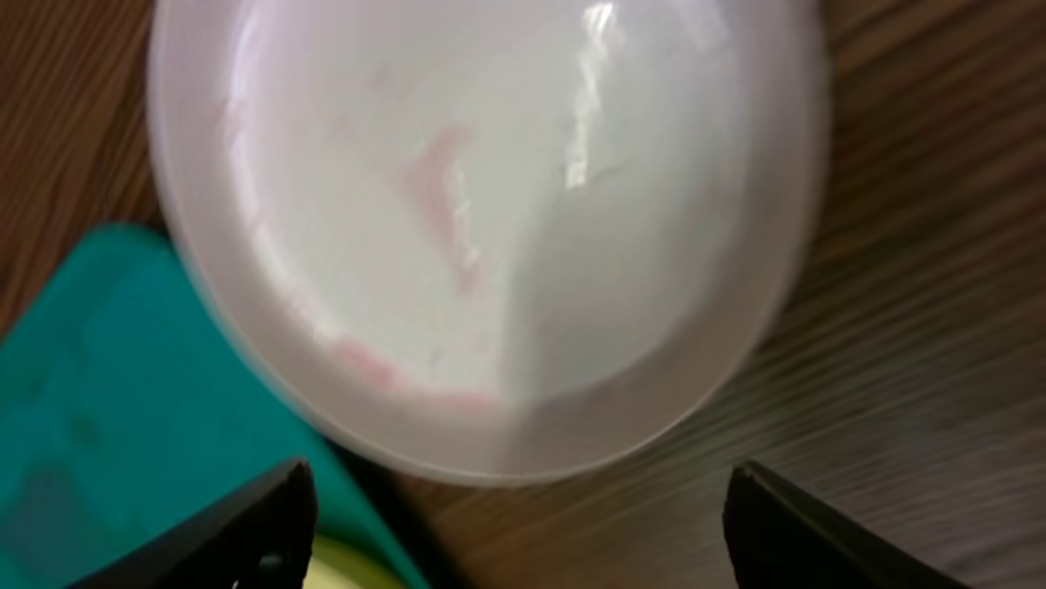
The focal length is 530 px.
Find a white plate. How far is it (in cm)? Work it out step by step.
Location: (487, 187)
Opposite edges: (178, 241), (803, 241)
Size in the image = 803 - 178 = 625 px
Physical size ~ 18.5 cm
Distance from the camera = focal length * physical size / size in the image = 530 * 18.5 / 625 = 15.7 cm
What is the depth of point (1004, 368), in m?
0.132
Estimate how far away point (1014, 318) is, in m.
0.128
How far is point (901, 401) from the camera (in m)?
0.143
